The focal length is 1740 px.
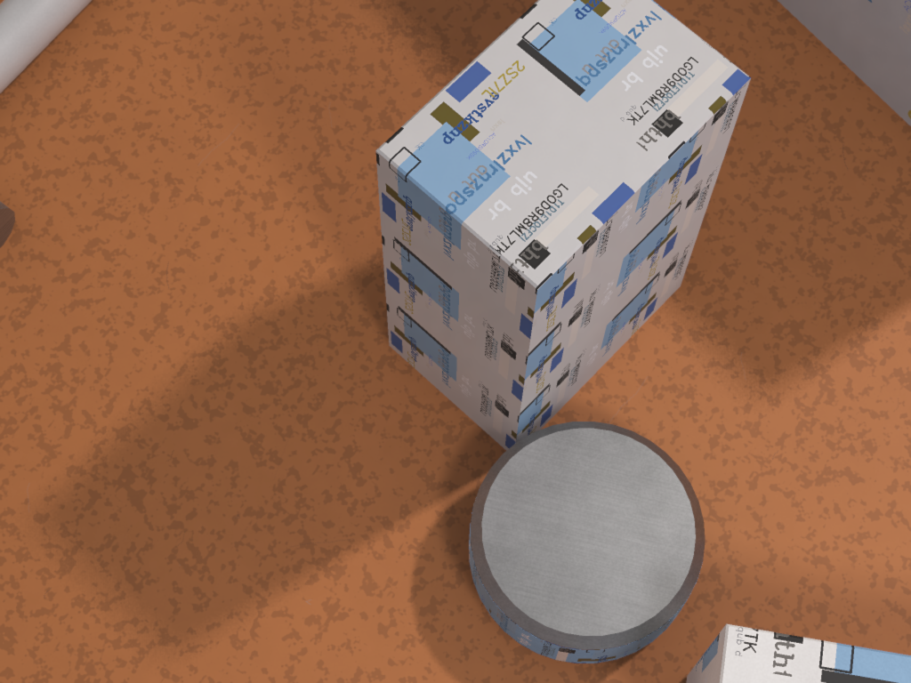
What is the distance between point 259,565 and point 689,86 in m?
0.248

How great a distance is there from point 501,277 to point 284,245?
19.2 centimetres

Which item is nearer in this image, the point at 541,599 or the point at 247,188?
the point at 541,599

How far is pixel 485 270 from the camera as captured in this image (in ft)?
1.761

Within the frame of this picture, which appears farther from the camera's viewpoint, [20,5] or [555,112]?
[20,5]

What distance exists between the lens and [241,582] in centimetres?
65.2

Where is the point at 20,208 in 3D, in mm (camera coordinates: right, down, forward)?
(-177, -54, 707)

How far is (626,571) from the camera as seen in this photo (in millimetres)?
620

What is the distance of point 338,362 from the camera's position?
685 millimetres

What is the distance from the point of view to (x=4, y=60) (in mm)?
708

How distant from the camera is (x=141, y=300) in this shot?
693 millimetres

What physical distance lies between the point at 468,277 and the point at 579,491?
0.375ft

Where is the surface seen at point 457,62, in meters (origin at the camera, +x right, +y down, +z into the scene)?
(0.001, -0.118, 0.733)

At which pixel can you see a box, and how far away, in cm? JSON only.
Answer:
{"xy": [550, 203], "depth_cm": 52.4}

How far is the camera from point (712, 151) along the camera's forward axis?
57.1cm

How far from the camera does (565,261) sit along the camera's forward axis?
51.8 cm

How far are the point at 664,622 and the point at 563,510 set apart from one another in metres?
0.053

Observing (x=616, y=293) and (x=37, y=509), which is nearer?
(x=616, y=293)
